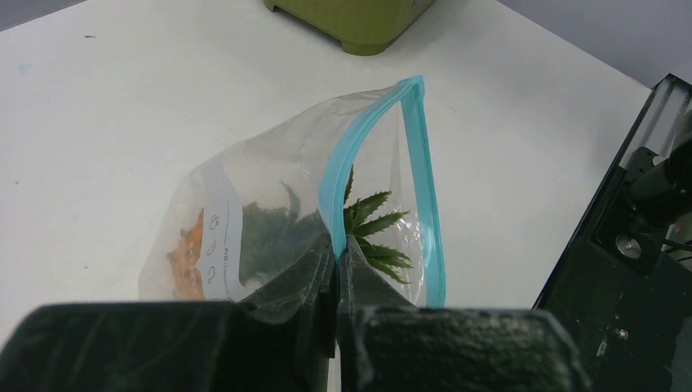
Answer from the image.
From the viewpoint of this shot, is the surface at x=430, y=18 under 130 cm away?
Yes

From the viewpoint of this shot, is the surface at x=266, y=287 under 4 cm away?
No

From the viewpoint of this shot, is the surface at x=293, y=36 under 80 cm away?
Yes

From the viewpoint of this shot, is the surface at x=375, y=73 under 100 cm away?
Yes

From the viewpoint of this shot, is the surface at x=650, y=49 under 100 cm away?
Yes

